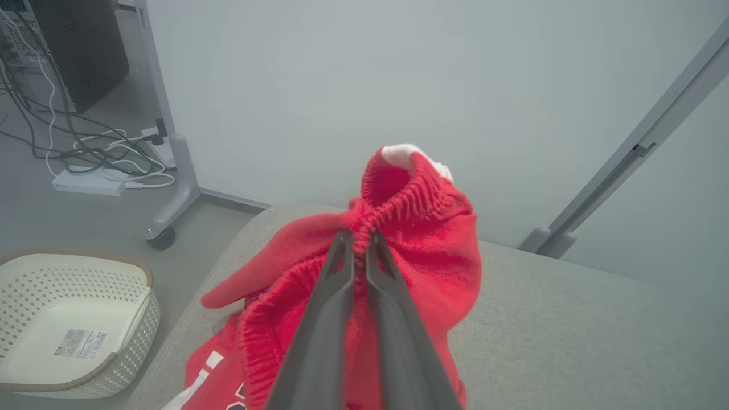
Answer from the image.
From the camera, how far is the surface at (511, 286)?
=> Depth: 35.2 centimeters.
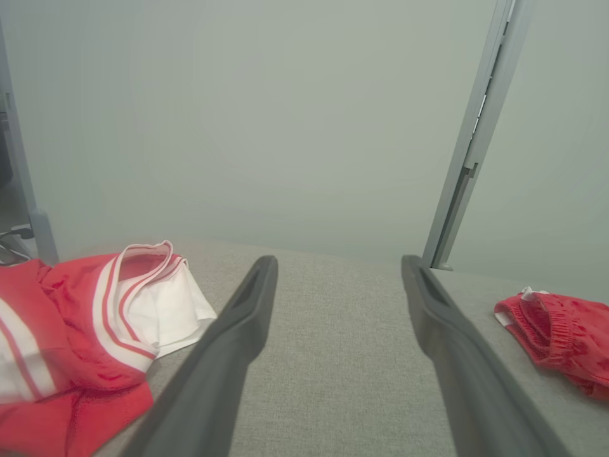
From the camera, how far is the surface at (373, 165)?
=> Depth: 67.0 centimeters.
